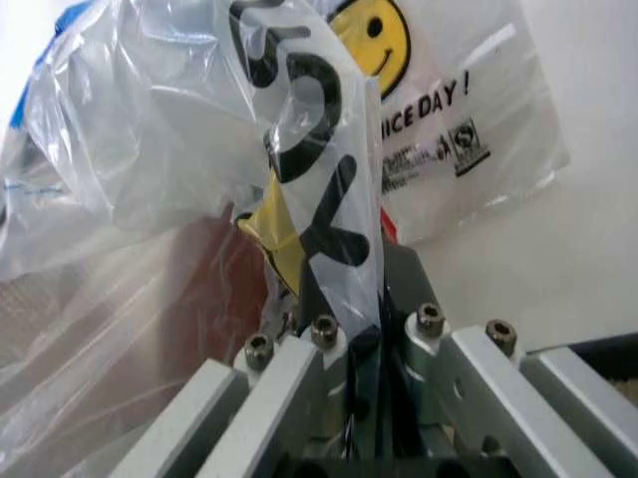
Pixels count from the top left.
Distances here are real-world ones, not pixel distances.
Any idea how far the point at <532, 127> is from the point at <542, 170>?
3.8cm
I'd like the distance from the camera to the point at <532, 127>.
31.9cm
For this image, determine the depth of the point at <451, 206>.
38.0cm
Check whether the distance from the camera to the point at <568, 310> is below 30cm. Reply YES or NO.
NO
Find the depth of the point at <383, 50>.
33.7cm
